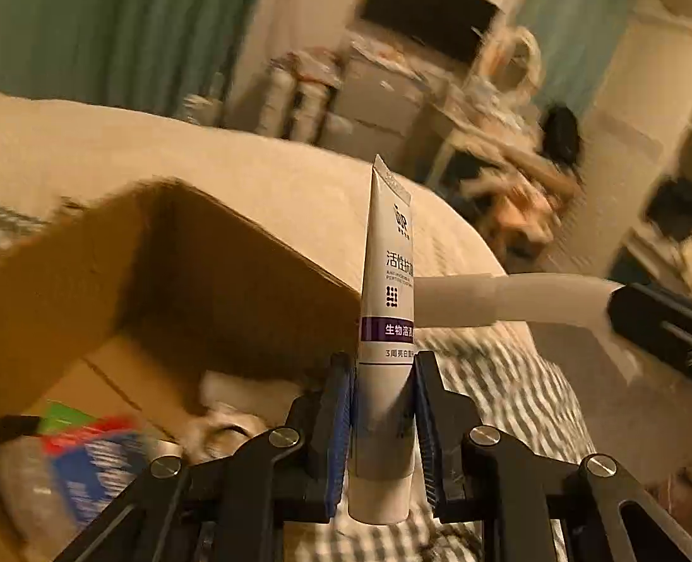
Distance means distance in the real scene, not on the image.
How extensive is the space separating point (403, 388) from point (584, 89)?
9.320ft

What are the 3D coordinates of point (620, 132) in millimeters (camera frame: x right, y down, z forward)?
(1746, -952, 1903)

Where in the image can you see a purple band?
(386, 330)

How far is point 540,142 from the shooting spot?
2159 millimetres

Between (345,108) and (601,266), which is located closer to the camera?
(345,108)

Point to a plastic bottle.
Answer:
(61, 470)

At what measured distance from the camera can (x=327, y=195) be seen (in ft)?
1.783

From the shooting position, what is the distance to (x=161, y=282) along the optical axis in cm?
33.3

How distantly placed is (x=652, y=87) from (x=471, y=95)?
1.231 m

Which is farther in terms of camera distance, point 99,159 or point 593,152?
point 593,152

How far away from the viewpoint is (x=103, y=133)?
0.463 m

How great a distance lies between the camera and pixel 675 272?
157.8cm

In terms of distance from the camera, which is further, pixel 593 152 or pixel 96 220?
pixel 593 152

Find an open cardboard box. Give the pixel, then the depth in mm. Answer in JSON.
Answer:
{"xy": [96, 287], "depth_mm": 267}

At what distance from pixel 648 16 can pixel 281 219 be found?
9.449 ft

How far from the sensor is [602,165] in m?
2.054

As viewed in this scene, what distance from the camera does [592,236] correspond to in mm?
2136

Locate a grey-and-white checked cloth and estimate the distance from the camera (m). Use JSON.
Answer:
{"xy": [521, 400], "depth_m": 0.417}

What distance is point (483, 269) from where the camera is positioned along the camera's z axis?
21.19 inches

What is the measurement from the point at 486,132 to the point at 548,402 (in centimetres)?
189.4

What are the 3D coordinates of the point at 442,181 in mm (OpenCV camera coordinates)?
(523, -540, 2024)
